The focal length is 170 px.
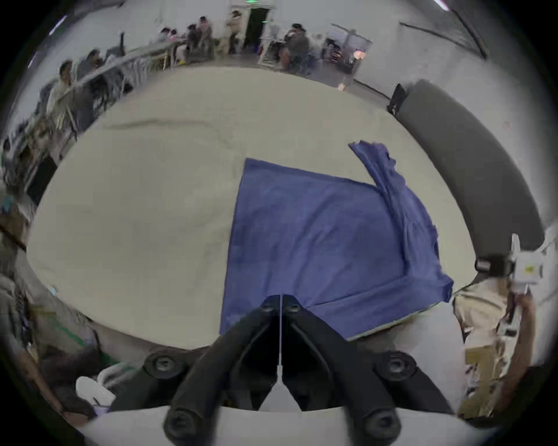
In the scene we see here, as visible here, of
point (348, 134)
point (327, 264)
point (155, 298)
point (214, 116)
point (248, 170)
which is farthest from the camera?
point (348, 134)

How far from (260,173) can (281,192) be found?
6.6 cm

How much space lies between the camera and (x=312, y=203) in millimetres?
339

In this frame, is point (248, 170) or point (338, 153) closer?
point (248, 170)

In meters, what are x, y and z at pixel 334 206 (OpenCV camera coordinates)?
(0.121, -0.037, 0.349)

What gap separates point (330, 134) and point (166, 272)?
60.6 cm

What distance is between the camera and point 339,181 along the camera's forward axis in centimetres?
39.6

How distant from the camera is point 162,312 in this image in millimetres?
188

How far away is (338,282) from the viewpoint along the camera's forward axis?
0.267 m

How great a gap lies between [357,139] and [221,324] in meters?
0.709

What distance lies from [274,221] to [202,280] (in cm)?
16.0

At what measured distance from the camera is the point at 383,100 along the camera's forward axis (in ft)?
14.289

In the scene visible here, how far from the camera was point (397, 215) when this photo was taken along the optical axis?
378 millimetres

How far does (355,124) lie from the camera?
622 mm

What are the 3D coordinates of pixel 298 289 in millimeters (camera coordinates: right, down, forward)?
(30, 106, 249)

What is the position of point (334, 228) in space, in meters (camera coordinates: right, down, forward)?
(0.111, 0.010, 0.321)

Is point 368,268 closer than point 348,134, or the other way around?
point 368,268

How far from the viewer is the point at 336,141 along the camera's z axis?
49.2 centimetres

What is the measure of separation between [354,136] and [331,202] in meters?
0.404

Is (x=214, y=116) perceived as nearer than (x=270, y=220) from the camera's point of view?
No

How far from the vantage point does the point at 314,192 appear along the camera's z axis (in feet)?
1.166

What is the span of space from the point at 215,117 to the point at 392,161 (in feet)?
2.015

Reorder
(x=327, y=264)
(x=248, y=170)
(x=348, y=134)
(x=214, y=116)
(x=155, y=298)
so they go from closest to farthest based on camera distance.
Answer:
(x=155, y=298) → (x=327, y=264) → (x=248, y=170) → (x=214, y=116) → (x=348, y=134)
